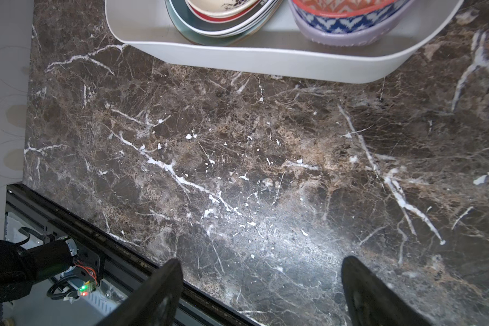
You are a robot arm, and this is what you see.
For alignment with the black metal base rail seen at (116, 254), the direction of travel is left.
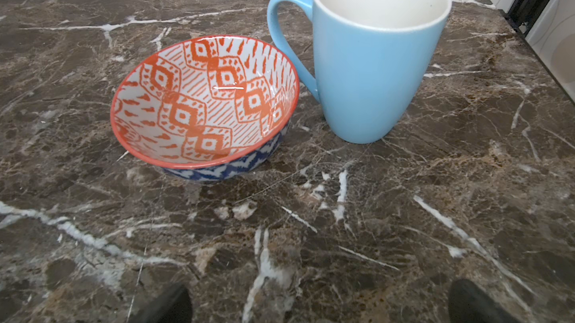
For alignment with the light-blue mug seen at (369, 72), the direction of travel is right.
